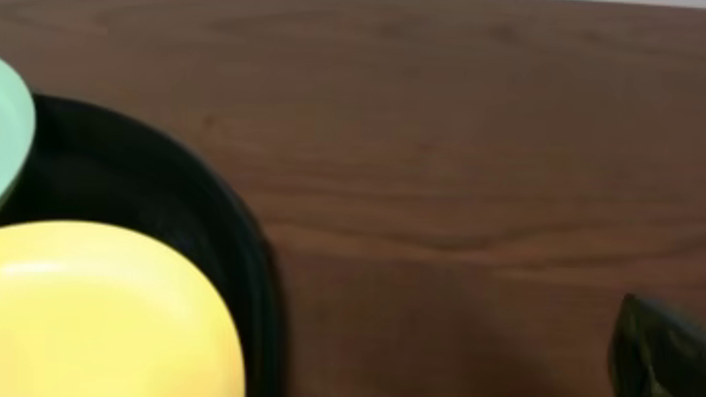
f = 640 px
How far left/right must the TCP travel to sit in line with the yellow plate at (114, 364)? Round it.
7 centimeters left
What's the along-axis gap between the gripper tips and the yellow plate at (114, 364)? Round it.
About 12 centimeters
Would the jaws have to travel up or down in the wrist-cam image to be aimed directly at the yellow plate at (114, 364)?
Down
